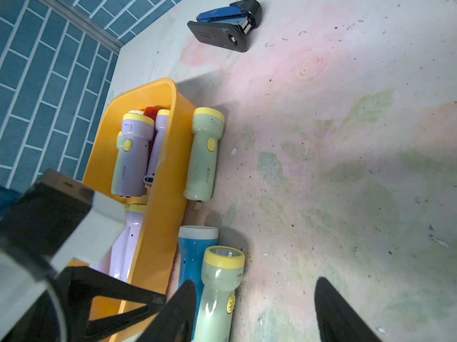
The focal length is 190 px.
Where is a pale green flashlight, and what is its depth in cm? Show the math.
Position in the image: (223, 259)
Edge pixels: (202, 293), (235, 297)
Span in pixels = sqrt((235 - 202)^2 + (297 - 293)^2) = 33 px
Physical span ≈ 3.5 cm
Depth = focal length * physical span / span in pixels = 190 * 3.5 / 33 = 20.2 cm
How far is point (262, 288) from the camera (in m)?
0.214
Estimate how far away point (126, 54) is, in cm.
63.1
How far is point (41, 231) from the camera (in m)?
0.091
